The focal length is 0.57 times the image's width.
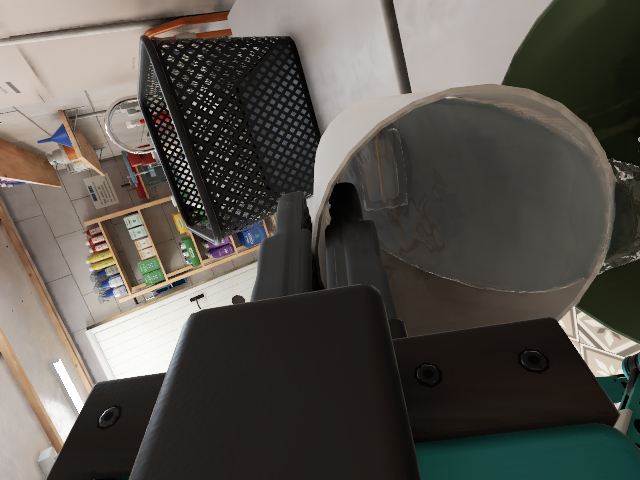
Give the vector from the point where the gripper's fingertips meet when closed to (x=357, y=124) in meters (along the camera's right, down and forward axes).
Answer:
(0.013, -0.032, -0.020)

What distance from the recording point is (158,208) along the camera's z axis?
151.07 inches

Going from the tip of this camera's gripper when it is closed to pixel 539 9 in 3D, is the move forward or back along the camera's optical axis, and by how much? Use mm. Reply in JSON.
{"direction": "forward", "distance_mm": 180}

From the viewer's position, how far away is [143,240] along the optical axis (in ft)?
11.595

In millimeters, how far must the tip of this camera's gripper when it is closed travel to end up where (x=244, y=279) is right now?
4164

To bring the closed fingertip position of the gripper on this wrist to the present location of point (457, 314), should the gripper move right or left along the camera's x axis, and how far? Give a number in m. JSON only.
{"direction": "right", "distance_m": 0.060}

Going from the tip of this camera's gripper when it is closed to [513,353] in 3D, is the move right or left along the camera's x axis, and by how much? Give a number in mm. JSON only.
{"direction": "right", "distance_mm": 33}

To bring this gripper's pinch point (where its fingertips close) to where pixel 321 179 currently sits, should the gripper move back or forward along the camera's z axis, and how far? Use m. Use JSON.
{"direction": "back", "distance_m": 0.019}

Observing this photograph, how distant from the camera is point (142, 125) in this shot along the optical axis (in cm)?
244.0

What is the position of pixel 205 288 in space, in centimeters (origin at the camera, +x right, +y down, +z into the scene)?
(-123.3, 52.2, 402.6)

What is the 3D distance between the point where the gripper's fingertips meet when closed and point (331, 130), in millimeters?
66

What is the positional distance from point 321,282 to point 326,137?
0.108 metres

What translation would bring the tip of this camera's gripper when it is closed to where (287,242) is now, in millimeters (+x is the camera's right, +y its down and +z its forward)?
(-12, 11, -36)

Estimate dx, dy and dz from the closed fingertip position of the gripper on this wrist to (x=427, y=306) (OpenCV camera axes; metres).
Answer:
(0.049, 0.041, 0.017)

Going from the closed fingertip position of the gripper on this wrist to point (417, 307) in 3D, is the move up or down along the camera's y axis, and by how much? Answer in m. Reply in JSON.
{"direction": "down", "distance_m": 0.042}

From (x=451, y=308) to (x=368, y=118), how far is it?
0.309 feet

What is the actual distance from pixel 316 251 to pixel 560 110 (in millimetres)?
83

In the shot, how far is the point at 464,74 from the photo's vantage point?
16.82 inches

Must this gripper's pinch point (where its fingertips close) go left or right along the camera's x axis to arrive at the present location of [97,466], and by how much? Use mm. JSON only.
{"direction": "left", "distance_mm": 40}

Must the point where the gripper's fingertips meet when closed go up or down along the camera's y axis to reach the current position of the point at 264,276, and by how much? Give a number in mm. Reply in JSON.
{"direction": "down", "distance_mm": 21}
